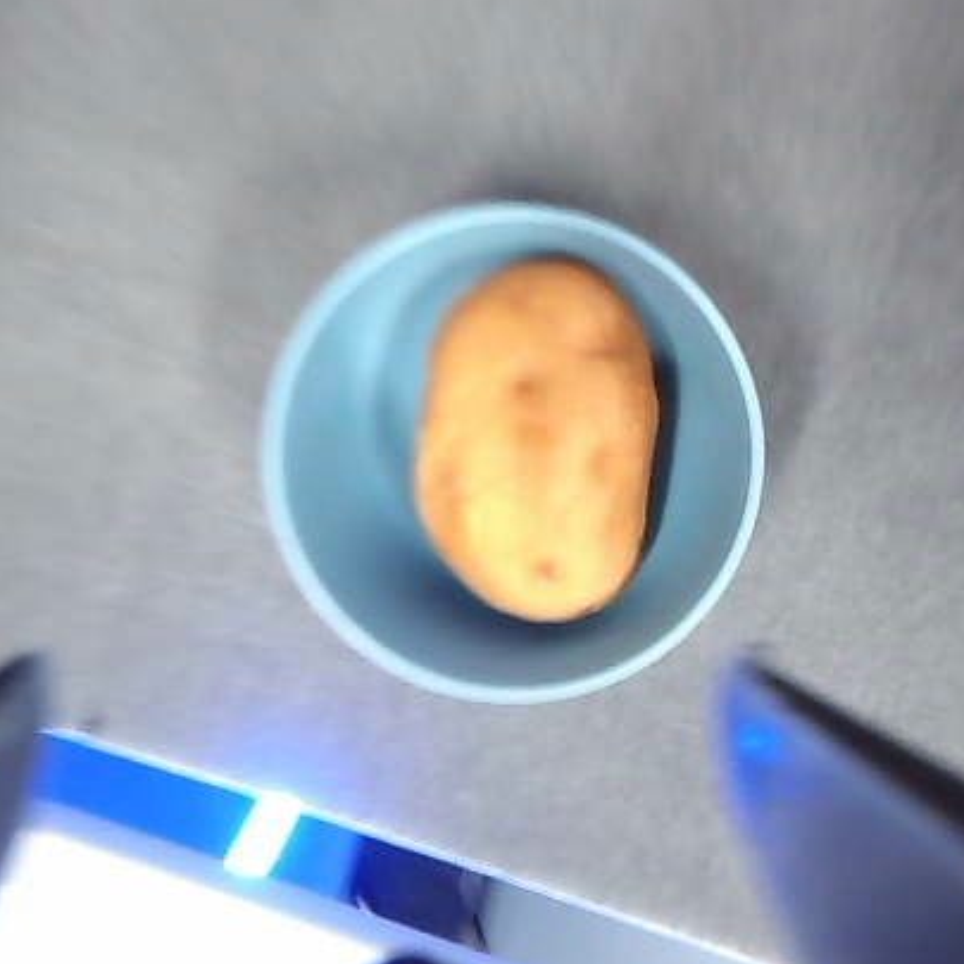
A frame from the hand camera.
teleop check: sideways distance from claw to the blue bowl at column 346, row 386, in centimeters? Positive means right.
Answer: -1.3
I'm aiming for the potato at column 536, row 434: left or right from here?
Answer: right
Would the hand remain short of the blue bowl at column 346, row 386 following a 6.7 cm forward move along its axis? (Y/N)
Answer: Y.
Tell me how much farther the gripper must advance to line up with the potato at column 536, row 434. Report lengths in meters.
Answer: 0.126
